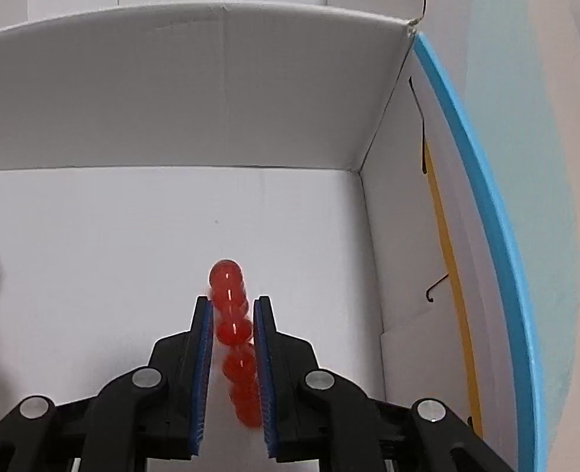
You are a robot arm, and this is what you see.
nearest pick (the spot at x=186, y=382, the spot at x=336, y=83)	the spot at x=186, y=382
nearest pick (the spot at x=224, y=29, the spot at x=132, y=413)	the spot at x=132, y=413
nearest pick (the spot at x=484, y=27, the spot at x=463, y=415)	the spot at x=463, y=415
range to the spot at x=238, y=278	5.5 inches
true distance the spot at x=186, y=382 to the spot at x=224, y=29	5.8 inches
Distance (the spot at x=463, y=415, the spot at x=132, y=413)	4.4 inches
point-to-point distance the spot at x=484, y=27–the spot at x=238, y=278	22.8 inches
